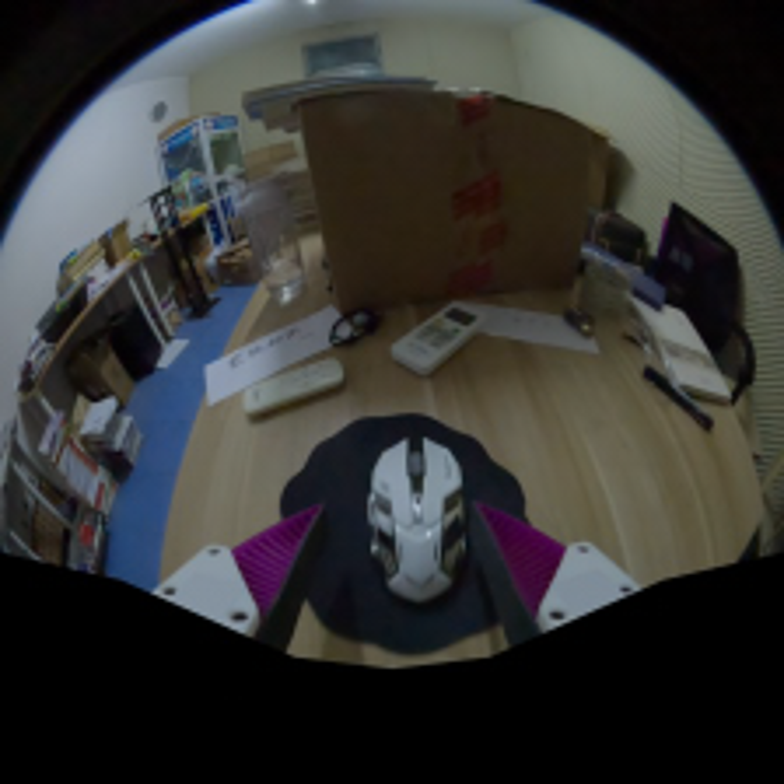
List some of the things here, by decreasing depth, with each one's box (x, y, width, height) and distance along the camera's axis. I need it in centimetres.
cardboard box: [217, 238, 45, 46], 214.6 cm
white paper sheet: [203, 304, 137, 102], 40.7 cm
white paper sheet: [469, 304, 129, 50], 38.2 cm
clear glass cup: [238, 178, 66, 126], 36.2 cm
white remote control: [392, 304, 91, 70], 35.5 cm
white remote control: [245, 357, 98, 59], 33.0 cm
cardboard box: [301, 91, 305, 221], 31.2 cm
black mouse pad: [280, 413, 245, 241], 18.6 cm
white computer mouse: [368, 438, 98, 164], 18.2 cm

